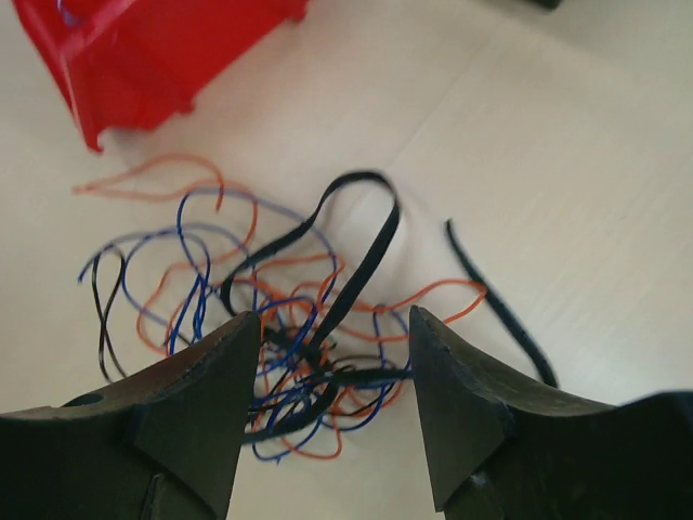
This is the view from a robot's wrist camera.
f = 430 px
Say how far the spot at pixel (376, 437) is from the spot at pixel (655, 249).
Options: 69.0 centimetres | 16.4 centimetres | 33.6 centimetres | 8.0 centimetres
=> 16.4 centimetres
What's the range from the camera to the spot at pixel (415, 314)?
Options: 3.1 centimetres | 1.5 centimetres | 13.7 centimetres | 6.5 centimetres
=> 13.7 centimetres
Need the farther of the spot at pixel (93, 473) and the spot at pixel (1, 127) from the camera.
Options: the spot at pixel (93, 473) | the spot at pixel (1, 127)
=> the spot at pixel (1, 127)
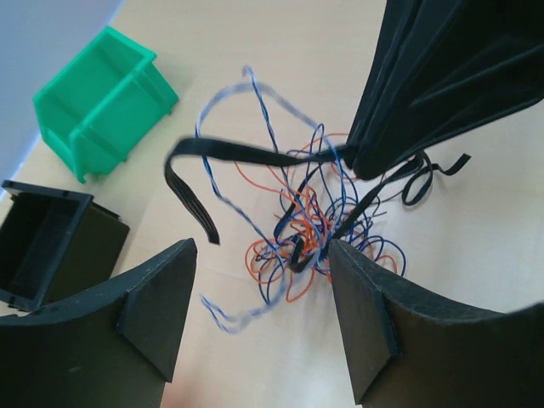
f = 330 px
Say how far the spot at pixel (124, 213) is from the spot at pixel (81, 54).
Options: 22.2 centimetres | 10.2 centimetres | 4.7 centimetres | 48.1 centimetres
=> 22.2 centimetres
What's the range from the camera to the spot at pixel (215, 354)?
Options: 6.0 centimetres | 18.0 centimetres | 10.4 centimetres | 31.2 centimetres
=> 31.2 centimetres
Need the farther of the spot at pixel (124, 213) and the spot at pixel (448, 389) from the camera.
Options: the spot at pixel (448, 389) | the spot at pixel (124, 213)
=> the spot at pixel (124, 213)
